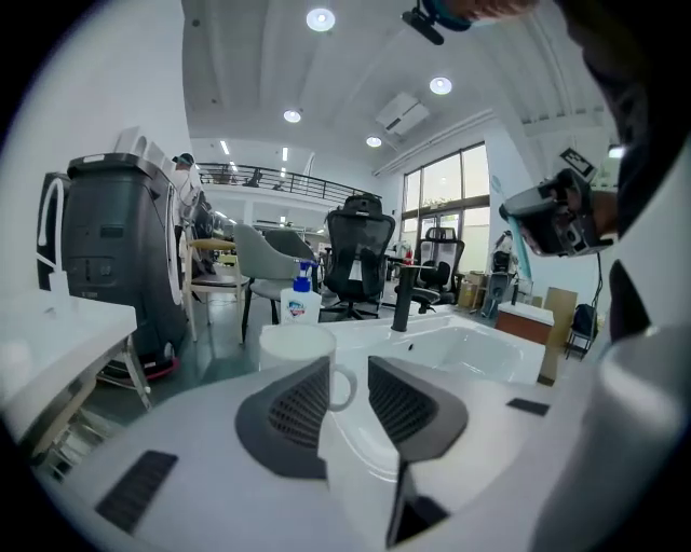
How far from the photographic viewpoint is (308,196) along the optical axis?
5265mm

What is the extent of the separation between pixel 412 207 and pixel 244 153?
6.422 metres

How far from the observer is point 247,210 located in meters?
4.737

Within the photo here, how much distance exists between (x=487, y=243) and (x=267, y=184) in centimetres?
686.0

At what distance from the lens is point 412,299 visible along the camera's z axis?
1.330 meters

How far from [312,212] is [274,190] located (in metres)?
1.536

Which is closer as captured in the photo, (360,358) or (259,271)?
(360,358)

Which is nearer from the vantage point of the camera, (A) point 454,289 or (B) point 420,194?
(A) point 454,289

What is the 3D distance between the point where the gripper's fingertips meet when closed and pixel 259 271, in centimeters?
78.6

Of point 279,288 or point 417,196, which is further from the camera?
point 417,196

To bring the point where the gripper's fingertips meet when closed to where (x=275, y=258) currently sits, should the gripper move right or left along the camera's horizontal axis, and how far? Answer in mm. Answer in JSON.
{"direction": "left", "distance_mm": 352}

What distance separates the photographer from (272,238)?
3.772 ft

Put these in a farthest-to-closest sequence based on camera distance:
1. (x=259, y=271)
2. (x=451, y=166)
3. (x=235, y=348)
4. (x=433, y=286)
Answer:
(x=451, y=166)
(x=433, y=286)
(x=235, y=348)
(x=259, y=271)

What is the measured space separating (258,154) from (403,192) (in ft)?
18.174

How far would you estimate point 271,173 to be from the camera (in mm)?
5097

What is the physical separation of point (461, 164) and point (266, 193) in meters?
6.121

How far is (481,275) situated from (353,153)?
582.9 centimetres

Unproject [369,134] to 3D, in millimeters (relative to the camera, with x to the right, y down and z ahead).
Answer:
(808, -4943, 4625)

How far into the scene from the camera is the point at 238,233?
70.9 cm

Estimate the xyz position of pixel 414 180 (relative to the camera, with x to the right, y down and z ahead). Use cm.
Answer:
(248.1, -348.6, 526.4)

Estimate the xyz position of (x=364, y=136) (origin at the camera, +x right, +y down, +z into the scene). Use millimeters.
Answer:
(628, -4938, 4739)

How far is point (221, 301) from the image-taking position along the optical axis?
167.9 centimetres

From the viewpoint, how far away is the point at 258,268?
29.66 inches

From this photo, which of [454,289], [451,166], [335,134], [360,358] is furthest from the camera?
[335,134]

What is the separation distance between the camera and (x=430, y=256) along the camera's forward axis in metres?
1.720

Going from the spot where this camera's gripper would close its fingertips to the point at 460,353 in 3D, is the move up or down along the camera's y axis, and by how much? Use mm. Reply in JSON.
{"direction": "down", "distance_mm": 218}

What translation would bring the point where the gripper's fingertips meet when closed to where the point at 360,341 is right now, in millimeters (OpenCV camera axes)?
(23, 101, 250)
